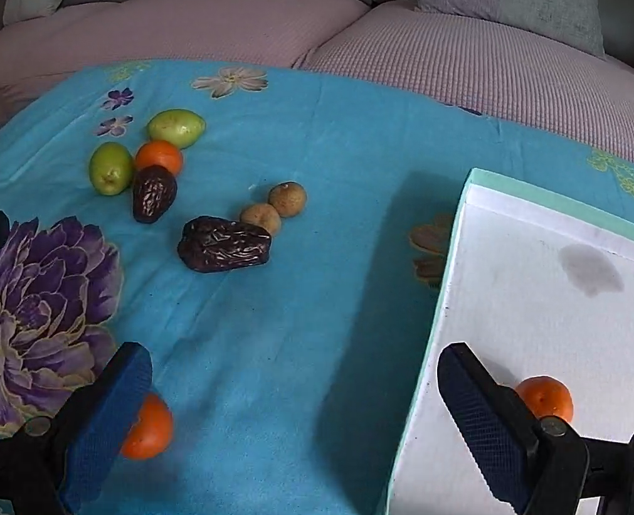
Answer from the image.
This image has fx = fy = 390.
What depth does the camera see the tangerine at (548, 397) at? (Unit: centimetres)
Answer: 14.8 centimetres
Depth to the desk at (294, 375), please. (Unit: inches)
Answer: 7.5 inches
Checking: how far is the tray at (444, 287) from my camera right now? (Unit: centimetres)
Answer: 18.7 centimetres
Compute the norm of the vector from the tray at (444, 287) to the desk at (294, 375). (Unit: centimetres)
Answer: 8.8 centimetres
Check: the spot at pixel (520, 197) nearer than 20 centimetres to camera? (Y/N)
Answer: N
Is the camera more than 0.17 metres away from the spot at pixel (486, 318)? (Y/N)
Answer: Y
